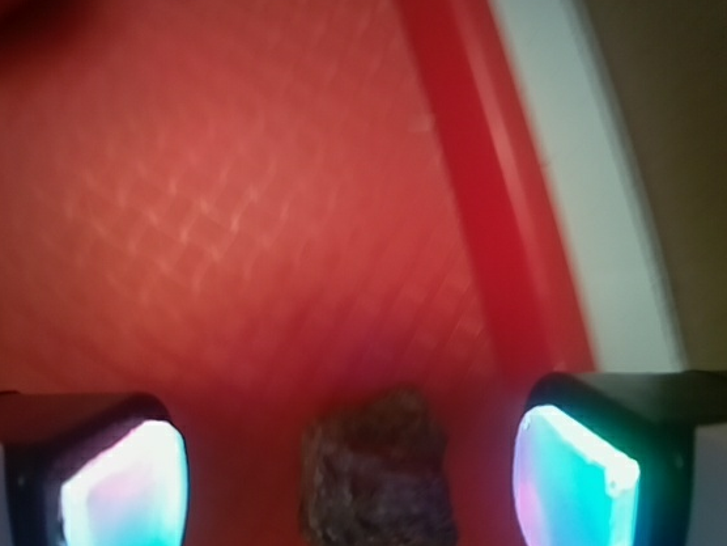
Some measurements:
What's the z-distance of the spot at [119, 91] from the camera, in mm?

106mm

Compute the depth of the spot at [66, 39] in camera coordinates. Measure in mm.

103mm

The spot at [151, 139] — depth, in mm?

107mm

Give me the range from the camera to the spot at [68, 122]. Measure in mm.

103mm

